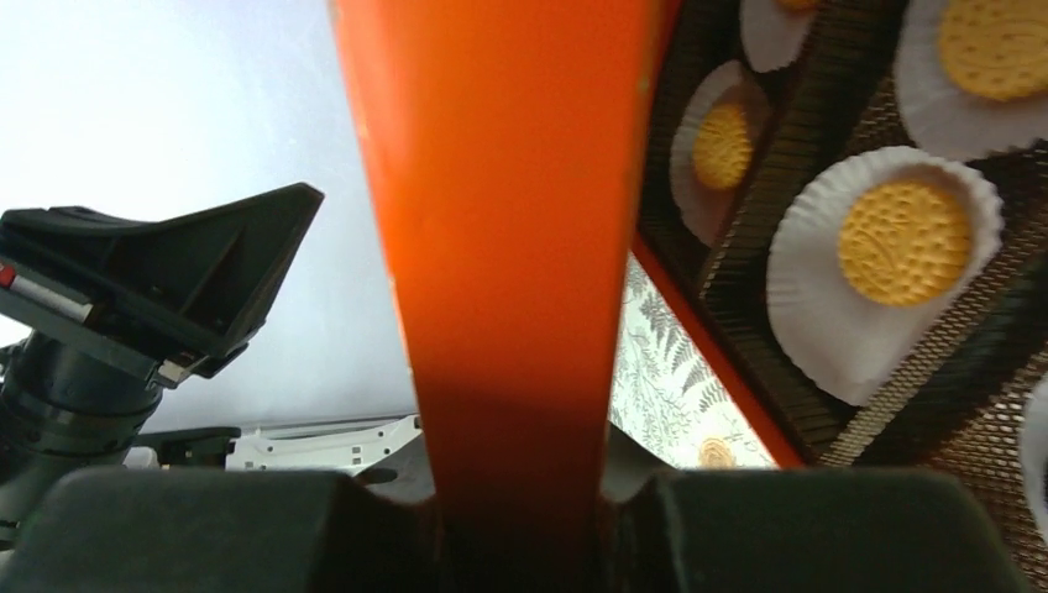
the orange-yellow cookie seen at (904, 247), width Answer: 4.7 cm.
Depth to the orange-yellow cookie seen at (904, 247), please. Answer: 19.8 cm.
